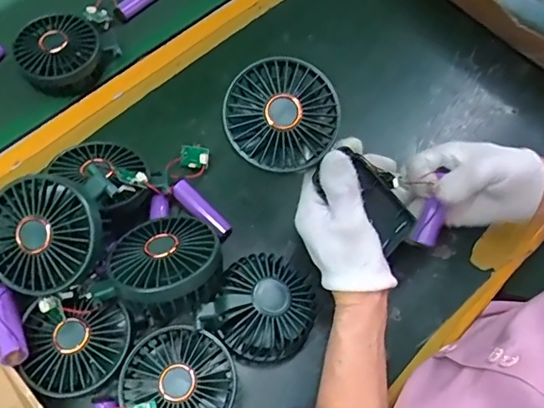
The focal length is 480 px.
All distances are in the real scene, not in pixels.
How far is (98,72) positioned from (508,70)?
461 millimetres

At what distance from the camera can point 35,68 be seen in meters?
0.480

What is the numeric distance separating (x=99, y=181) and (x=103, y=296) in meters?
0.088

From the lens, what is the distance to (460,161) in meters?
0.407

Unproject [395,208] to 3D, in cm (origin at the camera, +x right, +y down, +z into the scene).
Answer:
(10.1, 0.4, 39.0)

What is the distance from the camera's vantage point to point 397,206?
1.274 ft

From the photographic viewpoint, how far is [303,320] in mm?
385

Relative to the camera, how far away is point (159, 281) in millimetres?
348

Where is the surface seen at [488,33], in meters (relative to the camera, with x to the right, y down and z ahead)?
(0.276, -0.218, 0.608)

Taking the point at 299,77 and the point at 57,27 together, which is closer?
the point at 299,77

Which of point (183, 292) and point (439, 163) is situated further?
point (439, 163)

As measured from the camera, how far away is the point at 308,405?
1.339 ft

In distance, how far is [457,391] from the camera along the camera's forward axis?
1.064ft

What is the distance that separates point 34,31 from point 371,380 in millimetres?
473

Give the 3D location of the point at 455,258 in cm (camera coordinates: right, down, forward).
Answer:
(17.8, 5.3, 46.2)

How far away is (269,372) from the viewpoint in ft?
1.391

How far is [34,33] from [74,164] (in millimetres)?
181

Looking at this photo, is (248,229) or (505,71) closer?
(248,229)

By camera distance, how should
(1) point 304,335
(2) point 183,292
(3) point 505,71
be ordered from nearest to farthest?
(2) point 183,292, (1) point 304,335, (3) point 505,71

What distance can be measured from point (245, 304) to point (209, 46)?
1.038ft

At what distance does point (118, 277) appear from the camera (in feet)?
1.164

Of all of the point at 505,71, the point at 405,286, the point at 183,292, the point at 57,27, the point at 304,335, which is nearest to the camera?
the point at 183,292

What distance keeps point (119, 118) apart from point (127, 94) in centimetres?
3.1
